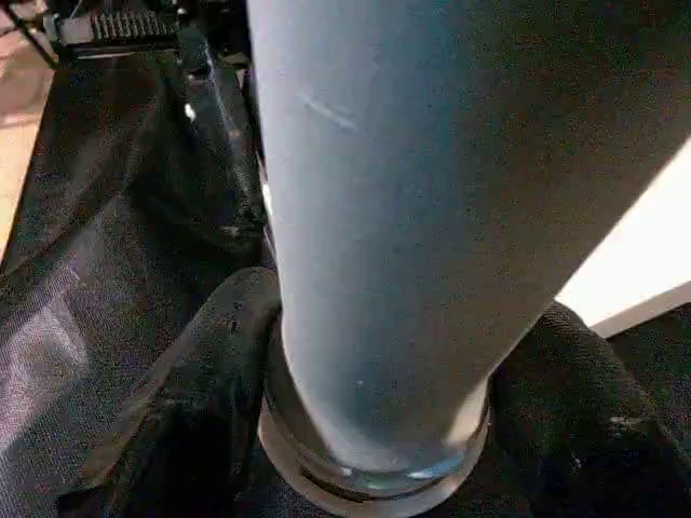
Q: From this vantage point, how far off is point <253, 171> in meters?
A: It's 0.185 meters away.
